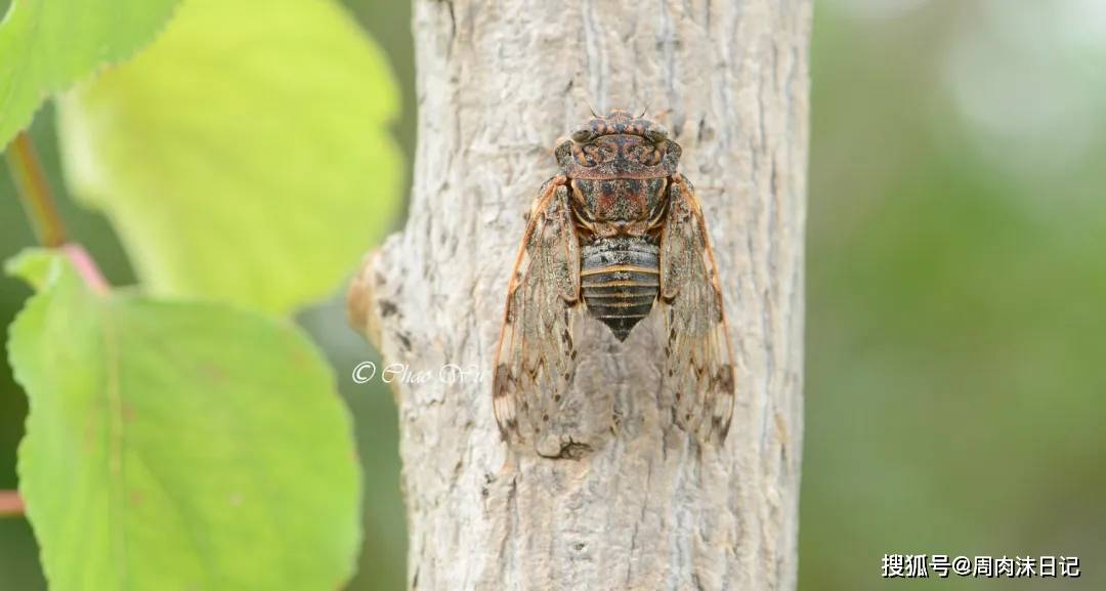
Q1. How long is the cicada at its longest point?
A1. 1.3 inches

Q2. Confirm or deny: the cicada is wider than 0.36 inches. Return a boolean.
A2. true

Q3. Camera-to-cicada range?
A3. 6.5 inches

